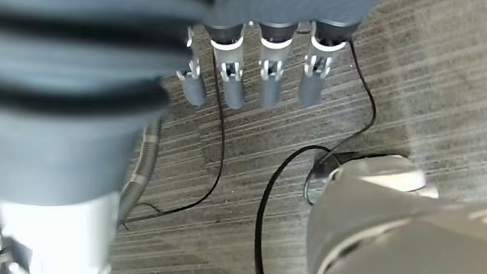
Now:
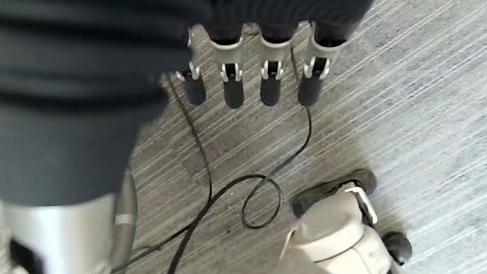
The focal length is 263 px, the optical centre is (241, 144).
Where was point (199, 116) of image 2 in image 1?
[231, 115]
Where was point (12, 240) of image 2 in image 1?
on the gripper
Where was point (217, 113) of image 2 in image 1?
[246, 119]
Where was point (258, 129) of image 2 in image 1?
[276, 147]
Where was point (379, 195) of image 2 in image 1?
hidden
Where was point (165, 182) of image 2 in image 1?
[183, 159]
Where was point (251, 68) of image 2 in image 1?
[290, 90]
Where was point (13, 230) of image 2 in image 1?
on the gripper
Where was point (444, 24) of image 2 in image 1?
out of view
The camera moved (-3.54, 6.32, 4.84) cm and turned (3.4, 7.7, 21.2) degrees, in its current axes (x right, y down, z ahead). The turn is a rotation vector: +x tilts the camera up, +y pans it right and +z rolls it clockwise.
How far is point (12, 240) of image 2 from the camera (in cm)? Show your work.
Match in image 1: it moves with the camera, so can't triangulate
Estimated depth ≈ 6.6 cm
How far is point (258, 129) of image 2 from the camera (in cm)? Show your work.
Match in image 1: (276, 147)
Lens distortion: small
Without the rotation = (276, 147) rotated by (-3.4, -7.7, -21.2) degrees = (243, 156)
Disparity in y = 156 - 129 = 27 px
Pixels from centre = 156 - 144 = 12 px
Depth = (focal length · move down - pixels from centre · move ahead) / disparity = (263 · 6.32 - 12 · 4.84) / 27 = (1662.16 - 58.08) / 27 = 1604.08 / 27 = 59.4 cm
